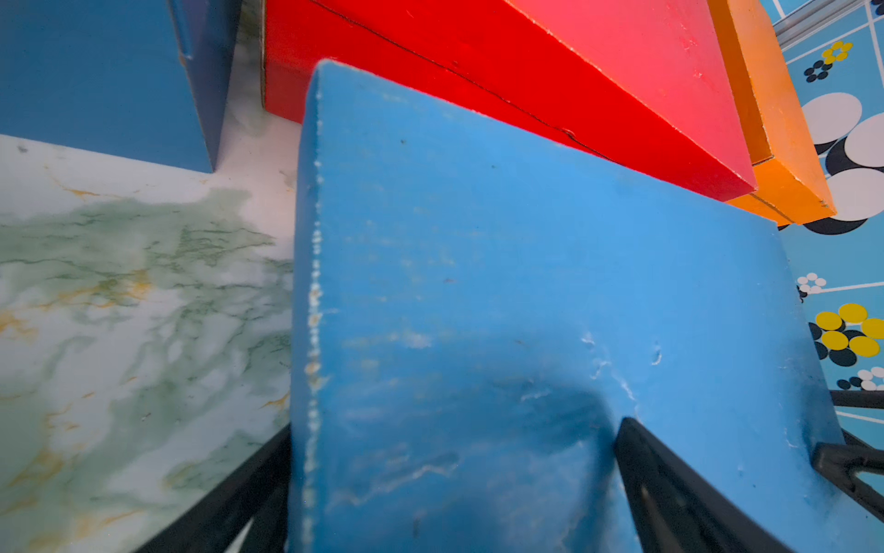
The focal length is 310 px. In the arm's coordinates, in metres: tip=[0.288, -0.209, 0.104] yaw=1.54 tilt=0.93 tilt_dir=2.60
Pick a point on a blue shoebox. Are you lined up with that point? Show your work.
Blue shoebox: pixel (115, 73)
Going straight down, the gripper lands at: (457, 435)
Gap right in the image ~ -0.105 m
Gap up in the image ~ 0.099 m
Image right, in the arm's axes = (cos(yaw), sin(yaw)) = (cos(1.54), sin(1.54)) = (0.031, 1.000)
Image up, in the arm's axes = (-sin(yaw), cos(yaw)) = (-1.000, 0.031)
Move = gap right * image right + gap up * image up = -0.105 * (0.031, 1.000) + 0.099 * (-1.000, 0.031) = (-0.102, -0.102) m
New position = tip + move = (0.288, -0.209) + (-0.102, -0.102) = (0.186, -0.311) m
Distance to move = sqrt((-0.102)**2 + (-0.102)**2) = 0.144 m
Lined up (within 0.02 m)? 0.144 >= 0.02, so no
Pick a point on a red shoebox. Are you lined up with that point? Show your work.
Red shoebox: pixel (606, 75)
Going straight down, the gripper lands at: (457, 435)
Gap right in the image ~ 0.066 m
Gap up in the image ~ 0.143 m
Image right, in the arm's axes = (cos(yaw), sin(yaw)) = (cos(1.54), sin(1.54)) = (0.031, 1.000)
Image up, in the arm's axes = (-sin(yaw), cos(yaw)) = (-1.000, 0.031)
Move = gap right * image right + gap up * image up = 0.066 * (0.031, 1.000) + 0.143 * (-1.000, 0.031) = (-0.141, 0.070) m
New position = tip + move = (0.288, -0.209) + (-0.141, 0.070) = (0.147, -0.139) m
Distance to move = sqrt((-0.141)**2 + 0.070**2) = 0.157 m
Lined up (within 0.02 m)? 0.157 >= 0.02, so no
